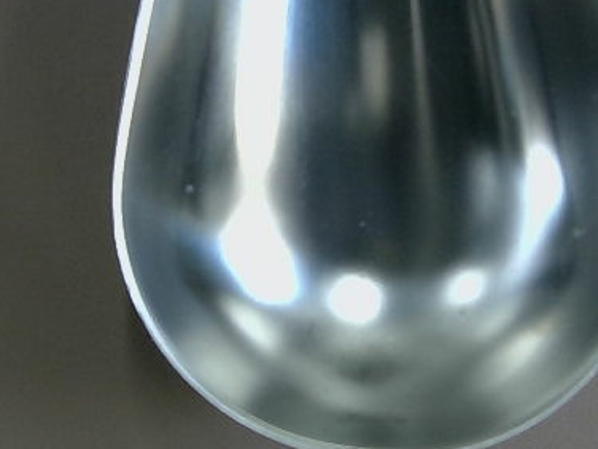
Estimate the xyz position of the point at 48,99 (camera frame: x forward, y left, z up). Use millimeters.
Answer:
(182, 63, 31)

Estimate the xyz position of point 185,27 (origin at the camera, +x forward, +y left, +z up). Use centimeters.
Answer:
(15.7, 2.4, 4.2)

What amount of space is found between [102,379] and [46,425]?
0.019 meters

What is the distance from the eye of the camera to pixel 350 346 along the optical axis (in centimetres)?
15.5

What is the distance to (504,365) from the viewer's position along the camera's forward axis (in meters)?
0.153

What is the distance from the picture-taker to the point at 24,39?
18.1 centimetres

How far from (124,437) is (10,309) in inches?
1.73

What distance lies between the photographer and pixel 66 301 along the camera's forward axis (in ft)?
0.613

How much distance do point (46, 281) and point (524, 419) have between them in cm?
11.8

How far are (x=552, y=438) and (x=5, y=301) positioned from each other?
0.142m

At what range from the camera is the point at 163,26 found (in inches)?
6.14

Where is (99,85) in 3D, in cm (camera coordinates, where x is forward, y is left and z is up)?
(18.2, 5.0, 3.5)

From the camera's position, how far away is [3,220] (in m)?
0.185

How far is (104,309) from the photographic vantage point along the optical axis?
0.187m

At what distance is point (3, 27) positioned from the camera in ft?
0.595

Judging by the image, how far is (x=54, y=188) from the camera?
184 mm

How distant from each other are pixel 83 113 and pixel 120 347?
0.196 ft
